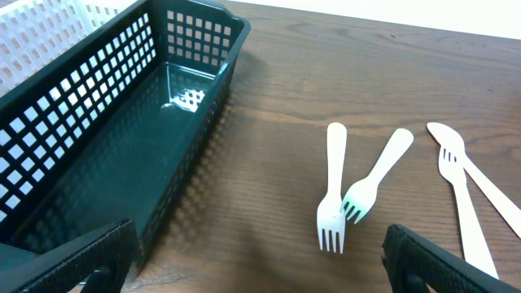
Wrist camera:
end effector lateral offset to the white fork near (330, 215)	Right: 0.066 meters.
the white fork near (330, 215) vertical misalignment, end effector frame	Down: 0.090 meters.
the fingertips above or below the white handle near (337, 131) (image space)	Below.
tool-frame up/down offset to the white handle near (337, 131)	Down: 0.046 meters.
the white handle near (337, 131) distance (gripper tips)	0.248 meters.
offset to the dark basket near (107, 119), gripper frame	Left: 0.166 meters / down: 0.022 meters / forward: 0.201 meters.
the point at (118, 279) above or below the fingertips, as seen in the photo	Below.
